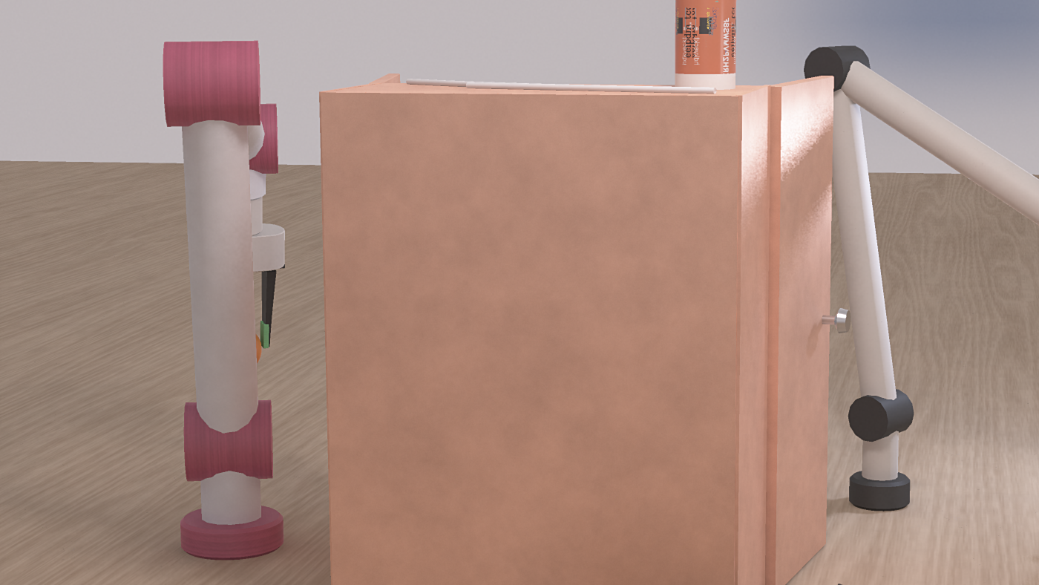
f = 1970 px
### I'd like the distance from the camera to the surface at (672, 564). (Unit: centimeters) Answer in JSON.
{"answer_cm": 189}

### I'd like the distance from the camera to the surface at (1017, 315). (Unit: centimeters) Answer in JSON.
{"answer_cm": 372}

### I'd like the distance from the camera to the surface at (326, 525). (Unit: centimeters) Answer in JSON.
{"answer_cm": 233}

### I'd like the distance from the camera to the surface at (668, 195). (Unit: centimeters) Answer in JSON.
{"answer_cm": 183}

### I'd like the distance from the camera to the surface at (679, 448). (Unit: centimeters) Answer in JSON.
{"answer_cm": 187}

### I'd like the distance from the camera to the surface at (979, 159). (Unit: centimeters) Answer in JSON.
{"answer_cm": 224}

